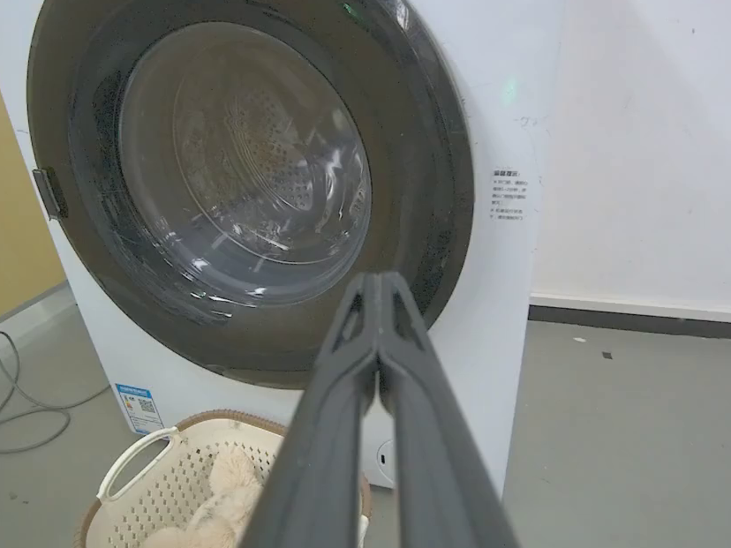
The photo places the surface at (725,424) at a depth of 71 centimetres.
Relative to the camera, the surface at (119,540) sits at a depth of 51 centimetres.
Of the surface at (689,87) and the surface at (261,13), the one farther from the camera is the surface at (689,87).
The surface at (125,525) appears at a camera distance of 52 centimetres.
